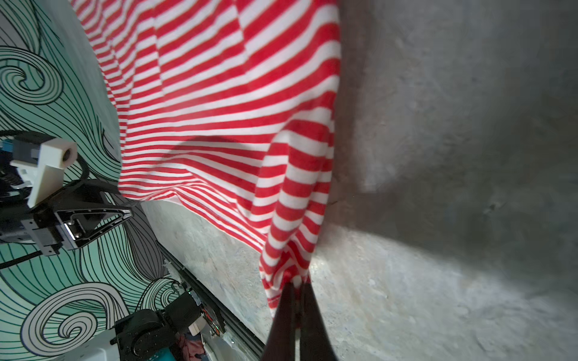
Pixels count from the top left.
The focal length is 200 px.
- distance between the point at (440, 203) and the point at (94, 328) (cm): 89.2
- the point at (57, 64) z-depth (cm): 49.2
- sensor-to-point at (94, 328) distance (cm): 57.5
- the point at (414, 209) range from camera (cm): 8.3
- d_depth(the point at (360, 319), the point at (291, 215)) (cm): 3.8
